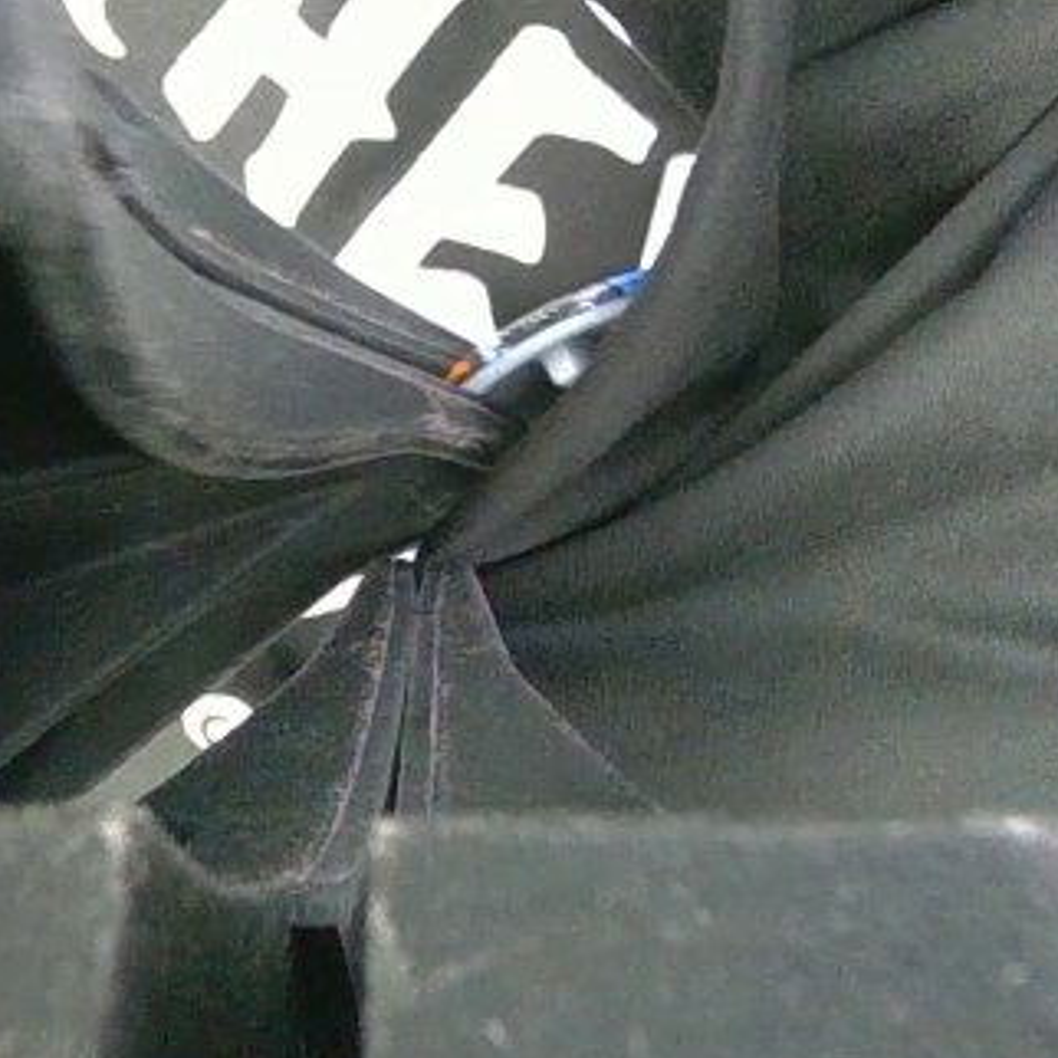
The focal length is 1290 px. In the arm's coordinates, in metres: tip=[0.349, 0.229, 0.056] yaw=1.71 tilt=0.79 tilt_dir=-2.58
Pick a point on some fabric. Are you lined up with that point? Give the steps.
Fabric: at (1033, 455)
Going straight down, the gripper lands at: (496, 543)
Gap right in the picture ≈ 0.065 m
Gap up in the picture ≈ 0.015 m
Picture right, in the arm's axes = (cos(yaw), sin(yaw)) = (cos(1.71), sin(1.71)) = (-0.139, 0.990)
Picture up, in the arm's axes = (-sin(yaw), cos(yaw)) = (-0.990, -0.139)
Move = gap right × picture right + gap up × picture up = 0.065 × (-0.139, 0.990) + 0.015 × (-0.990, -0.139) = (-0.024, 0.062) m
New position = tip + move = (0.349, 0.229) + (-0.024, 0.062) = (0.325, 0.291) m
Length of the move = √((-0.024)² + 0.062²) = 0.066 m
Lined up (within 0.02 m)? 0.066 ≥ 0.02, so no
